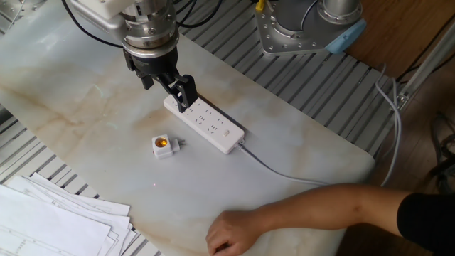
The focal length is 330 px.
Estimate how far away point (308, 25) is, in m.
0.910
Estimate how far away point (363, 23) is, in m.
0.851
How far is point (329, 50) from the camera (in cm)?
90.5
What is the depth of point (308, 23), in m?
0.906
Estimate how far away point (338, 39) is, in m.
0.858
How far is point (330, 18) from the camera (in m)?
0.830
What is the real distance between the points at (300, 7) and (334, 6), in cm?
13.1
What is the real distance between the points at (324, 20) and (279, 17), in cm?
18.1
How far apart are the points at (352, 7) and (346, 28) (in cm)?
6.5
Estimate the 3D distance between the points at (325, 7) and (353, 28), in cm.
9.2
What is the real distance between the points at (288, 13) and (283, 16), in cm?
2.4
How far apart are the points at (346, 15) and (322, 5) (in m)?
0.068
